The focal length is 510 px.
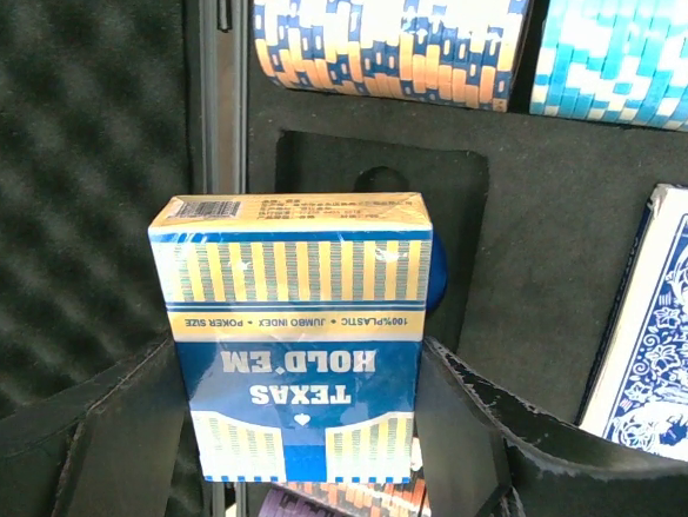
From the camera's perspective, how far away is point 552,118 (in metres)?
0.133

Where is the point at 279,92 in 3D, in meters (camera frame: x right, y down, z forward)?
(-0.020, -0.052, 0.158)

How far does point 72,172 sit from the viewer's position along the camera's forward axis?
0.554 ft

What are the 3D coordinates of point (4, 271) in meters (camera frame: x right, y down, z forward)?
(-0.119, 0.005, 0.172)

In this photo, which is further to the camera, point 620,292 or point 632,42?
point 620,292

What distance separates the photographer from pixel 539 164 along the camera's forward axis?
0.138 meters

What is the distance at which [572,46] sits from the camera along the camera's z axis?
11.1 centimetres

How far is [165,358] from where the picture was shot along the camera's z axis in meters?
0.119

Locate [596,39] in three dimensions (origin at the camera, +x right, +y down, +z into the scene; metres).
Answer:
(0.054, -0.047, 0.109)

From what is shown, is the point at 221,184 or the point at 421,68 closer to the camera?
the point at 421,68

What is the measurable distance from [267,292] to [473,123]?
0.073 m

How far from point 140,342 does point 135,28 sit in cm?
11.7

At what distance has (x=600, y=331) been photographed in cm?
14.6

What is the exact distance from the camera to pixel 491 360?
0.162 meters

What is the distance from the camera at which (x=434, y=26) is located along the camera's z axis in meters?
0.120

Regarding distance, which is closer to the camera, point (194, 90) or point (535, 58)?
point (535, 58)

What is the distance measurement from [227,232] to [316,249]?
0.067 ft

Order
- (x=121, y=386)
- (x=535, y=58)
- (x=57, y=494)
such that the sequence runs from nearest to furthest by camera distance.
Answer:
(x=57, y=494) < (x=121, y=386) < (x=535, y=58)

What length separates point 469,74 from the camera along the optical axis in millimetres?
123

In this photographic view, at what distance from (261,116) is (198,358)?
0.260 ft

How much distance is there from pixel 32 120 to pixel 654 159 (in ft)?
0.593

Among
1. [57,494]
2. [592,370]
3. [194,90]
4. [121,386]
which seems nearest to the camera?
[57,494]

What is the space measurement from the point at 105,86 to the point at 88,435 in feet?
0.410
